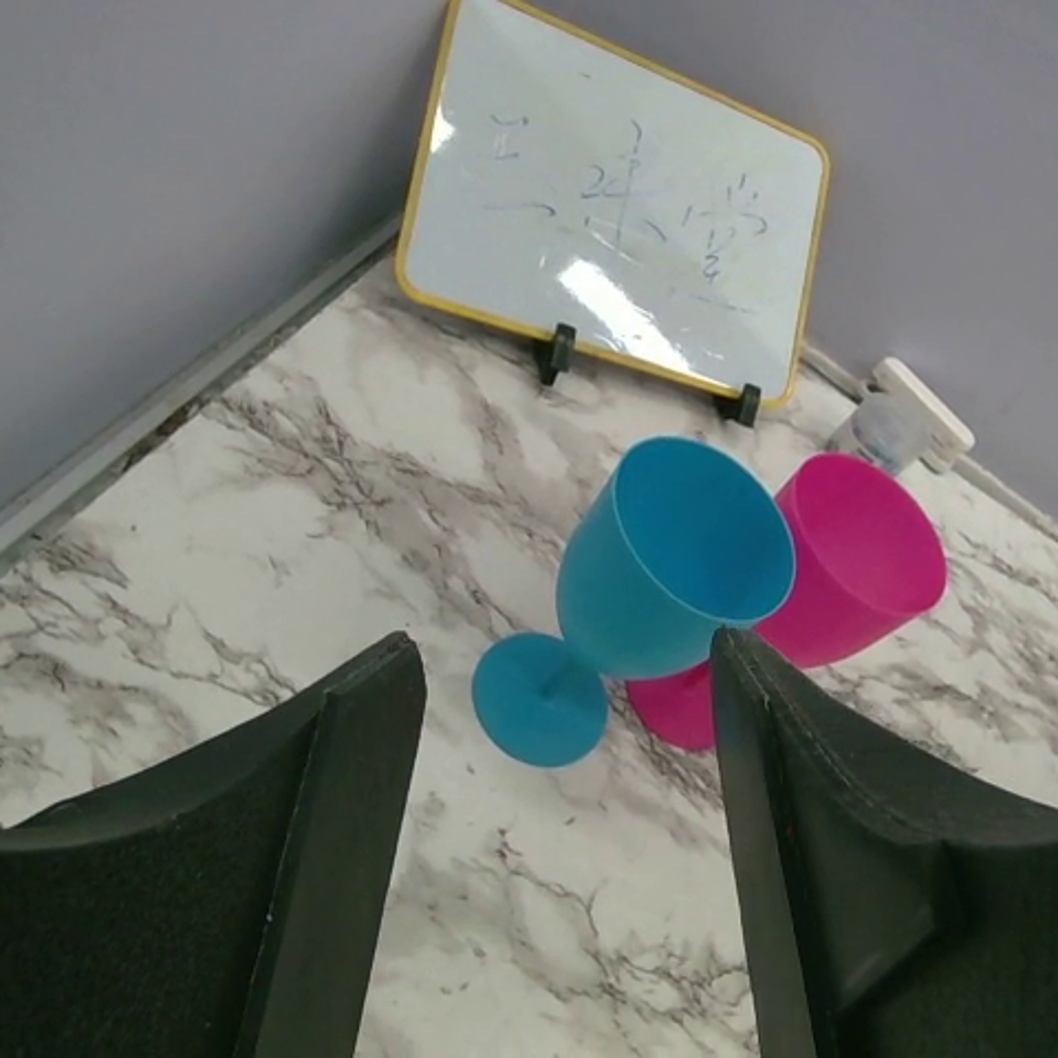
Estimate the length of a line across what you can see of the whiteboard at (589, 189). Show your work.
Physical size ≈ 29.5 cm
Endpoints: (422, 139), (814, 258)
Size in the image = √((814 − 422)² + (258 − 139)²) = 410 px
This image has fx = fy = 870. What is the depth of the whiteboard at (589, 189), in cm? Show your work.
Depth = focal length × physical size / size in the image = 870 × 29.5 / 410 = 62.6 cm
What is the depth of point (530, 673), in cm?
44.7
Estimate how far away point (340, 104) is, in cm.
49.7
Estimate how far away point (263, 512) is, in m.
0.437
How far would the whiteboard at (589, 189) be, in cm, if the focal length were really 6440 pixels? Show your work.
Depth = focal length × physical size / size in the image = 6440 × 29.5 / 410 = 463.4 cm
